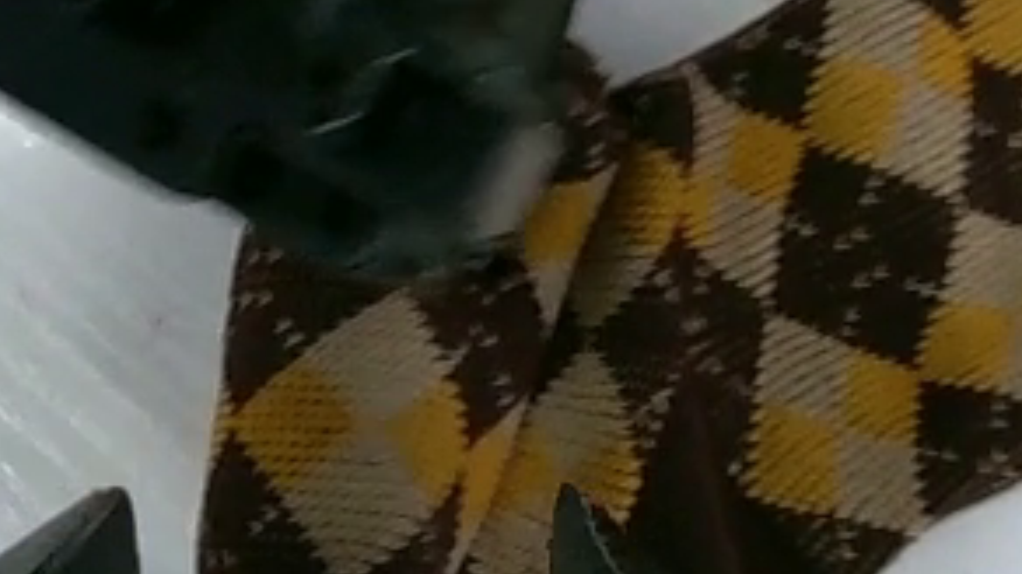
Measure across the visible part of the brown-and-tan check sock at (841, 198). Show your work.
Real span ~ 7.7 cm
Endpoints: (754, 26), (989, 491)
Apparent span = sqrt((989 - 754)**2 + (491 - 26)**2) = 521 px
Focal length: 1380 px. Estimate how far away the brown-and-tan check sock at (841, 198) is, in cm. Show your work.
Distance from the camera = focal length * real span / apparent span = 1380 * 7.7 / 521 = 20.4 cm
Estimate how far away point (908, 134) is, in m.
0.203
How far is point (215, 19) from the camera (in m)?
0.094
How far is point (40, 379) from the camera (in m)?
0.195
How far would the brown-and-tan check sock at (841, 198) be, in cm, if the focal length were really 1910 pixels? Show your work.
Distance from the camera = focal length * real span / apparent span = 1910 * 7.7 / 521 = 28.2 cm
